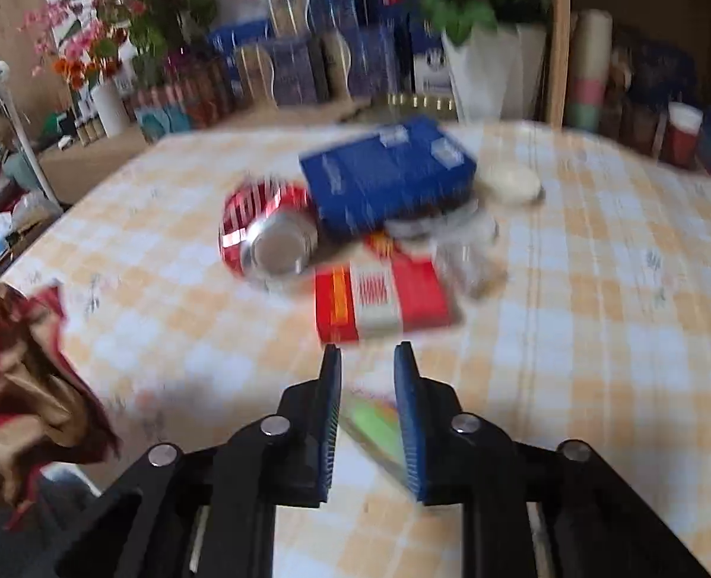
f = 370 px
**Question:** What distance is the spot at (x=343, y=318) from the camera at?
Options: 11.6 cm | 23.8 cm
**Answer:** 23.8 cm

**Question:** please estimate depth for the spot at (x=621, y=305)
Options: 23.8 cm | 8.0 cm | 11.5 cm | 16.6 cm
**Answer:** 23.8 cm

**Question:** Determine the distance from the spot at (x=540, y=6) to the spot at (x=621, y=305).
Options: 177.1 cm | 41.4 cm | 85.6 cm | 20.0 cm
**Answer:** 41.4 cm

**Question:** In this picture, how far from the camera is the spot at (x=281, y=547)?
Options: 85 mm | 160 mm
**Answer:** 160 mm

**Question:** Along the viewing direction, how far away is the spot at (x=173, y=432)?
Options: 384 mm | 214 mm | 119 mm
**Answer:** 214 mm

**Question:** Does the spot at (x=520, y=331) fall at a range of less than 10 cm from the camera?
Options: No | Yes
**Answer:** No

